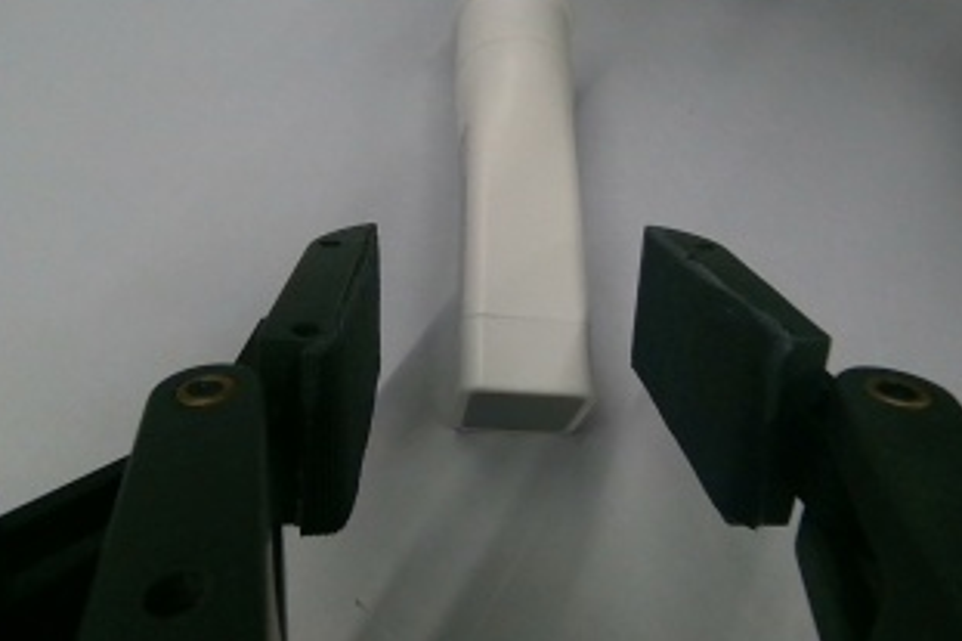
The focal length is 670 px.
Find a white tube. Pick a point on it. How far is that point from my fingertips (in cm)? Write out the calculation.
Where the fingertips would meet: pixel (521, 320), depth ≈ 11.4 cm
White tube: pixel (521, 196), depth ≈ 10.3 cm
Ahead = object depth - fingertip depth = 10.3 - 11.4 = -1.1 cm
Right of the fingertips ≈ -0.1 cm
Down from the fingertips ≈ -2.0 cm
Straight-line distance = √(ahead² + right² + down²) = √((-1.1)² + (-0.1)² + (-2.0)²) = 2.3 cm
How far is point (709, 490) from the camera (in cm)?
8.0
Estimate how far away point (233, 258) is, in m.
0.126
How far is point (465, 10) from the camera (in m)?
0.131
